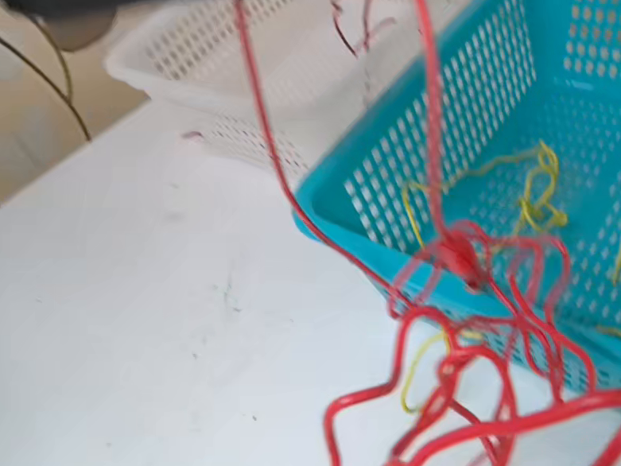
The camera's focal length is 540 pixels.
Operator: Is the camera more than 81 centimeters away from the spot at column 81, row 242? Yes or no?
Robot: No.
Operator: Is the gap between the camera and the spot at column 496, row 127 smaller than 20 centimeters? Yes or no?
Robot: No.
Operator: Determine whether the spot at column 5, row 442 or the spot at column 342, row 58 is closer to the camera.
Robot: The spot at column 5, row 442.
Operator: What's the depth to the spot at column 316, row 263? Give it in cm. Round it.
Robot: ~44 centimeters.
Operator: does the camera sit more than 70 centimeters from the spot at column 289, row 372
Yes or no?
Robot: No.
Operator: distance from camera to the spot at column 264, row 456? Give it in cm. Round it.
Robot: ~34 centimeters.
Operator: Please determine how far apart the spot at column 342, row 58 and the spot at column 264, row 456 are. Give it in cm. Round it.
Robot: ~44 centimeters.
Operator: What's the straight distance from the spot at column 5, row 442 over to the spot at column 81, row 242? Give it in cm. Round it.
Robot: ~19 centimeters.
